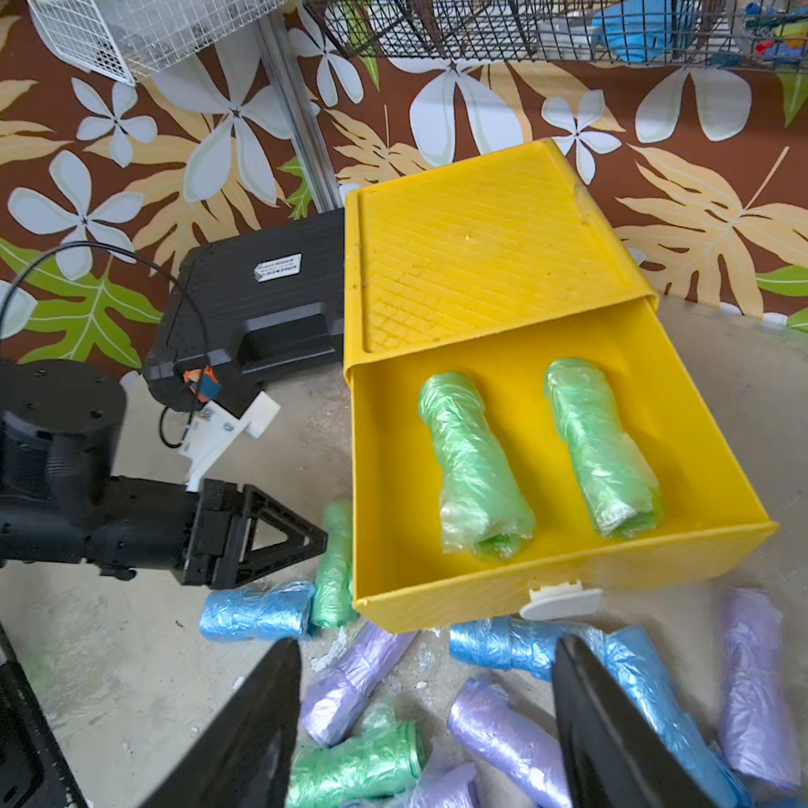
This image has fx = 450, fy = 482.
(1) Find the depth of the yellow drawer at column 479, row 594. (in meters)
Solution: 0.211 m
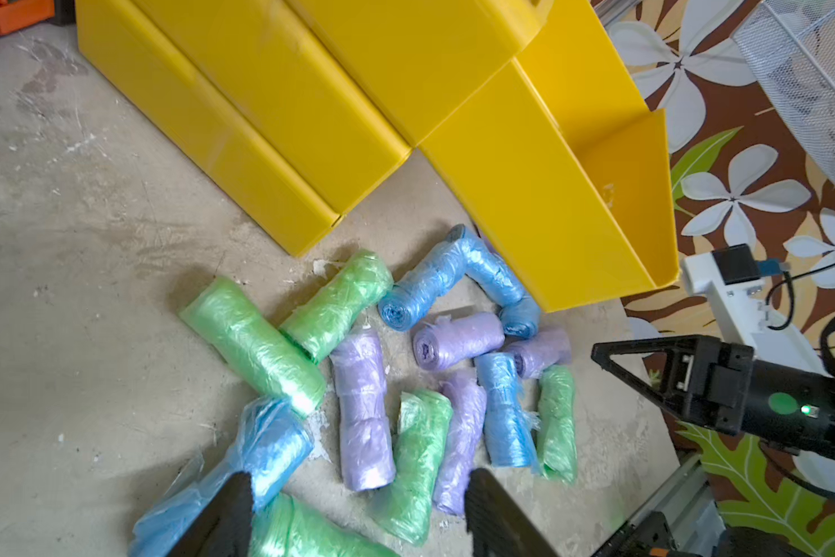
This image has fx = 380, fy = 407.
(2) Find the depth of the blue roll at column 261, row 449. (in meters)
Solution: 0.224 m
